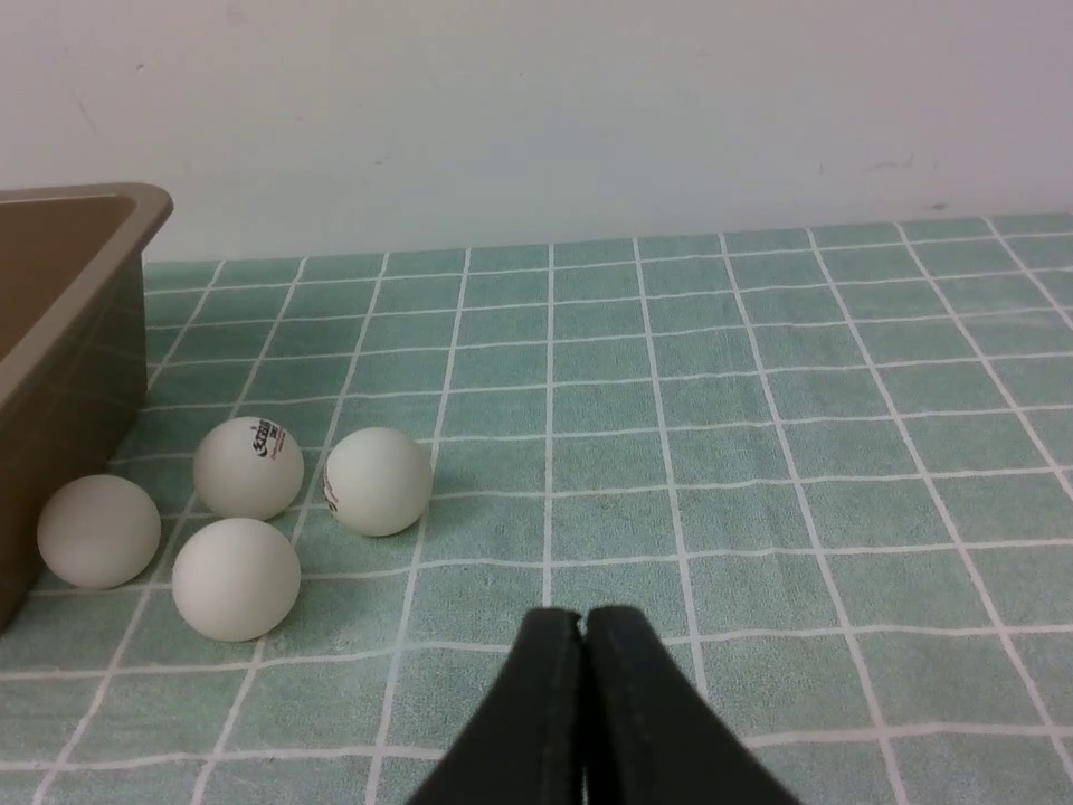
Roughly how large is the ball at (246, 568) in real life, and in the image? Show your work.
Actual size ~ 4.0 cm
Edge pixels: (190, 626), (282, 533)
Size in pixels = sqrt((282 - 190)**2 + (626 - 533)**2) = 131 px
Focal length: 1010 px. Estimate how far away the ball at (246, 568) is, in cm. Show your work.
Distance from the camera = focal length * actual size / size in pixels = 1010 * 4.0 / 131 = 30.8 cm
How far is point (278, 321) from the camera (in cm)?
53.0
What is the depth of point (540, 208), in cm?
59.2
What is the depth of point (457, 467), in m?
0.412
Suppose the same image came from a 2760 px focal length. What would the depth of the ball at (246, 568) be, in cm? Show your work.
Distance from the camera = focal length * actual size / size in pixels = 2760 * 4.0 / 131 = 84.3 cm
